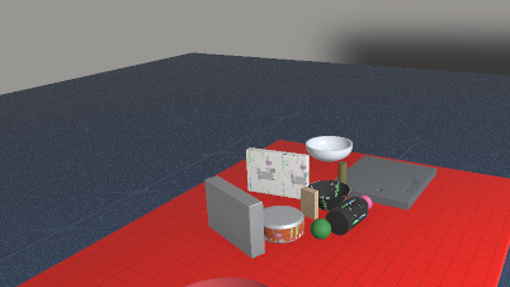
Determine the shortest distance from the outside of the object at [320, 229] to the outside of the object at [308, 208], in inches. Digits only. 2
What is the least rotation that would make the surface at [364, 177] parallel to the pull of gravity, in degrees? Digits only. 90
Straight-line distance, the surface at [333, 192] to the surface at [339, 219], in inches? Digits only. 6
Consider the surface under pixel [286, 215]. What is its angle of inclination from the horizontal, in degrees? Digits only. 0
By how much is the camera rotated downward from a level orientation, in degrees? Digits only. 19
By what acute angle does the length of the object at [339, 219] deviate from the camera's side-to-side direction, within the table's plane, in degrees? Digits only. 49
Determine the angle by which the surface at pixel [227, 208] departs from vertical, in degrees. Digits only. 0
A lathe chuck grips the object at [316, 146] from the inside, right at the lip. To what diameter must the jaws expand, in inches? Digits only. 4
